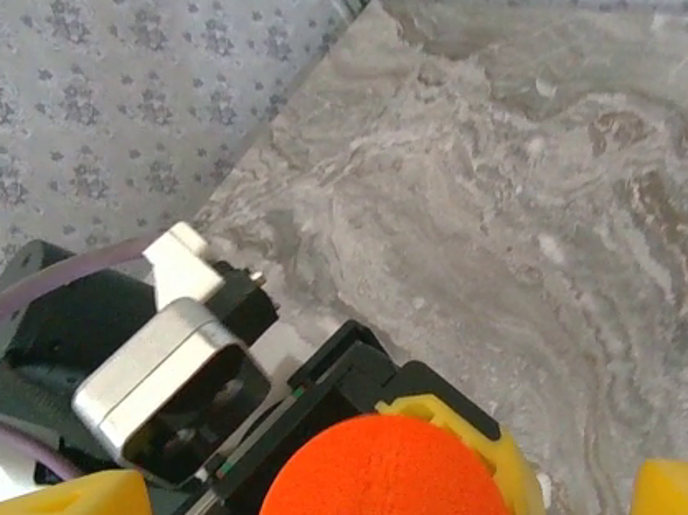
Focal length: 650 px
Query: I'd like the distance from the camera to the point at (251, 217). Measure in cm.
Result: The point at (251, 217) sits about 71.9 cm away.
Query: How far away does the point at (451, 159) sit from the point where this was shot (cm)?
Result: It's 60.0 cm away.
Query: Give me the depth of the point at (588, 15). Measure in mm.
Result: About 608 mm.
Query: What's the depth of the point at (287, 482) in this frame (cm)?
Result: That's 12.7 cm.
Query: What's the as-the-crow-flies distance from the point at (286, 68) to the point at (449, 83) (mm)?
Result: That's roughly 291 mm.
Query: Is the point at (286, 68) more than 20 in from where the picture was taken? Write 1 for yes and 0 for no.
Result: 1
